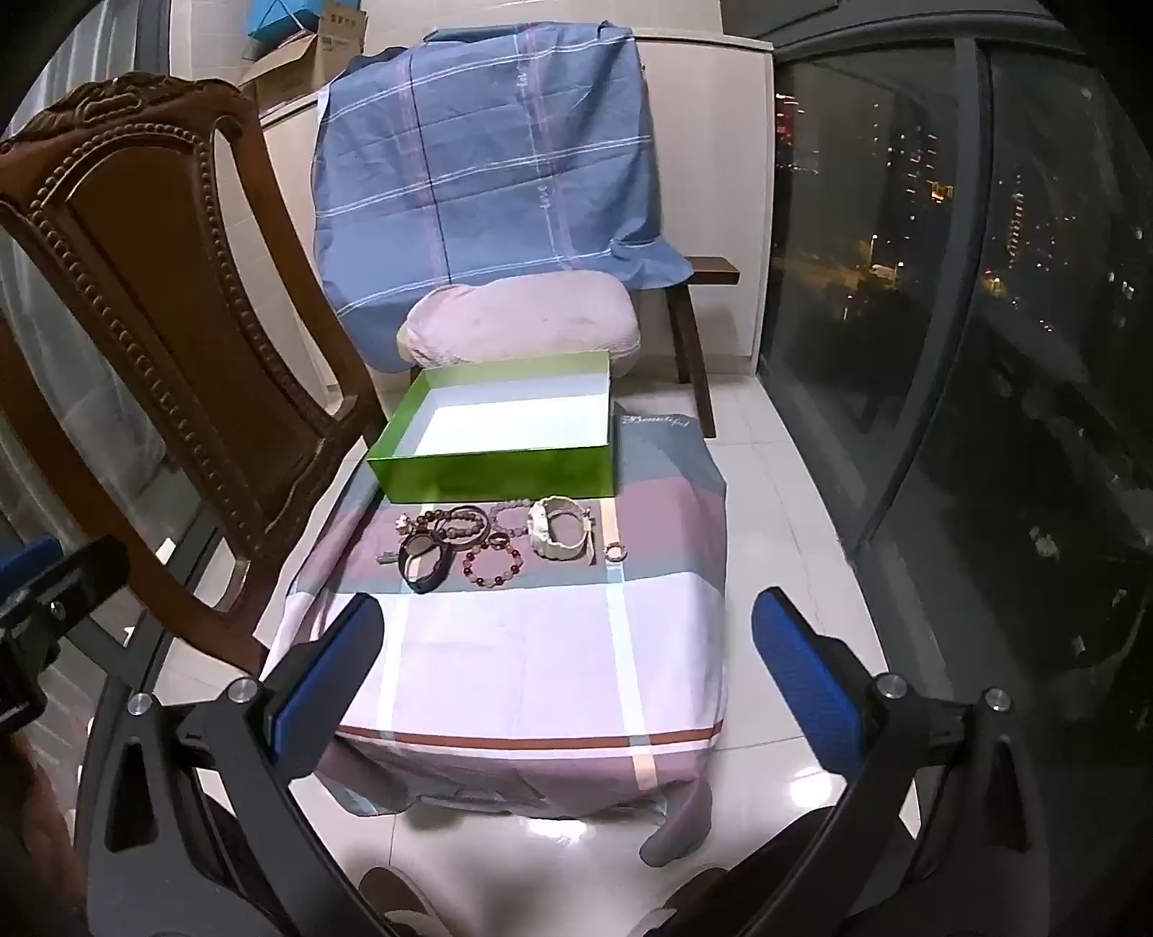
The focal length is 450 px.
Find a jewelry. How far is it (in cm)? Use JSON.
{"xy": [498, 541], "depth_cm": 45.0}
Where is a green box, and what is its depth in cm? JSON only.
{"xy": [494, 431], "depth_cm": 59.4}
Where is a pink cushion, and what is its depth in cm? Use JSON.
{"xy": [566, 311], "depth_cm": 69.5}
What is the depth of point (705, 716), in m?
0.299
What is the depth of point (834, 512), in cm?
93.4
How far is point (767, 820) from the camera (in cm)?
48.0
